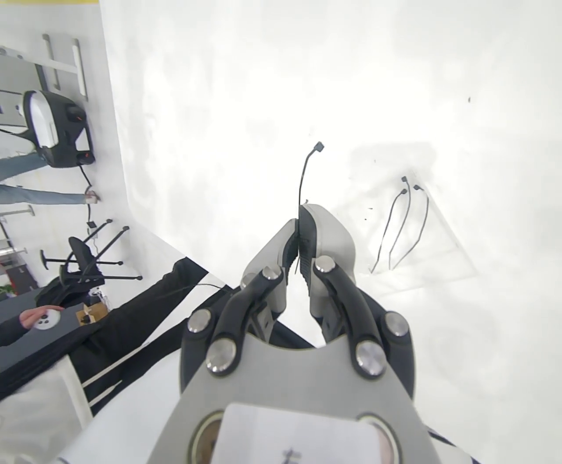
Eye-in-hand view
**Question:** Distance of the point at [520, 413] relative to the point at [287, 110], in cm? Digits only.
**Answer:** 37.5

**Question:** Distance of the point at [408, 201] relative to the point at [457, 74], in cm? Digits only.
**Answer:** 10.1

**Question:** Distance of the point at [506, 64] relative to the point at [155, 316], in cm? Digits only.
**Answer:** 102.1

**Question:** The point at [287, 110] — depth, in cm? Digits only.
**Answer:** 22.2

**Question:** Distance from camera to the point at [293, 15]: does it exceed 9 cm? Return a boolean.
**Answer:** True

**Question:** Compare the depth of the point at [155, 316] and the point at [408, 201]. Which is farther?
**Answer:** point at [155, 316]

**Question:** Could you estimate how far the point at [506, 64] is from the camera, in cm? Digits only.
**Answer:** 13.5

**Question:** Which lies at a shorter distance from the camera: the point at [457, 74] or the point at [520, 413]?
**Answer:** point at [457, 74]

